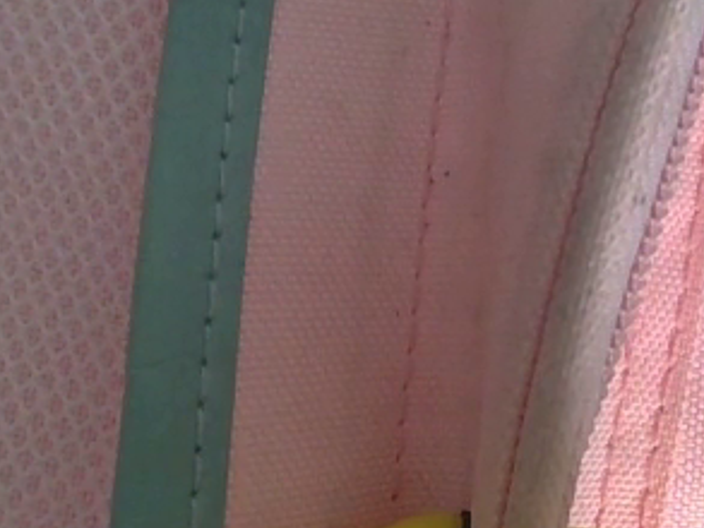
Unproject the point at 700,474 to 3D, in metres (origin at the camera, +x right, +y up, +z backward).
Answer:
(0.036, -0.022, -0.095)

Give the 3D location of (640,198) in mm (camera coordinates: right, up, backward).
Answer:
(22, 5, -71)

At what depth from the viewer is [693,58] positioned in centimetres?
7.0

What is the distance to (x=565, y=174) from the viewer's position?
0.244 ft

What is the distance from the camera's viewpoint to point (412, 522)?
88 mm

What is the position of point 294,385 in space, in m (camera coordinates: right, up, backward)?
(-0.006, -0.012, -0.100)

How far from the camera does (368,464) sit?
0.098 metres

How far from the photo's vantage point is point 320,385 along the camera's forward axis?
10.0 centimetres

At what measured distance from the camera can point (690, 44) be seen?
70mm

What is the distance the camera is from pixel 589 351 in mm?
72

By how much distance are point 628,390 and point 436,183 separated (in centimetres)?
2.9

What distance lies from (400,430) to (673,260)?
0.107ft

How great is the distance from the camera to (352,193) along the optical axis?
0.333ft

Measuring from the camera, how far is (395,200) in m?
0.100
